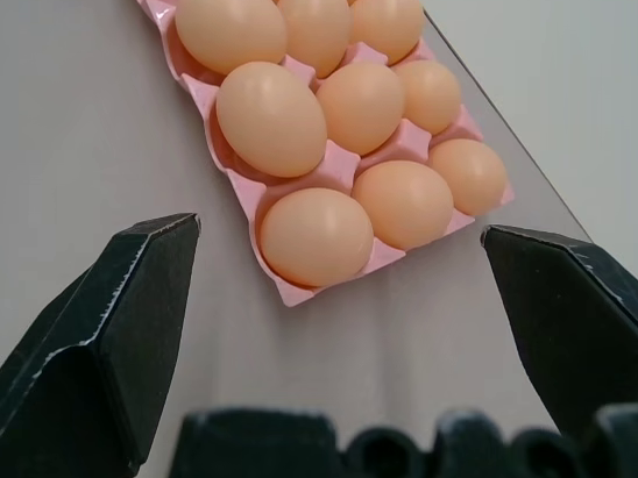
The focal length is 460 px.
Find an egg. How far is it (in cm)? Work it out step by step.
Location: (314, 232)
Endpoints: (260, 237), (373, 237)
Apparent size = 373 - 260 = 113 px
True size ≈ 4.3 cm
Depth = focal length · true size / apparent size = 460 · 4.3 / 113 = 17.5 cm
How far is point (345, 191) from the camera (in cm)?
19.3
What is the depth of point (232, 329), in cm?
18.1
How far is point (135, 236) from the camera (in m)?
0.07
